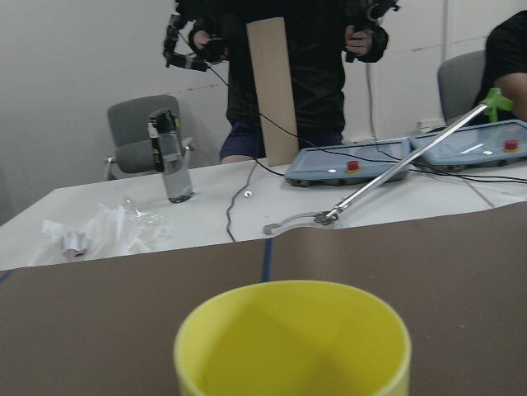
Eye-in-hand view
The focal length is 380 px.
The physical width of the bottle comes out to 6.8 cm.
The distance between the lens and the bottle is 83.5 cm.
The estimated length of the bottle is 20.4 cm.
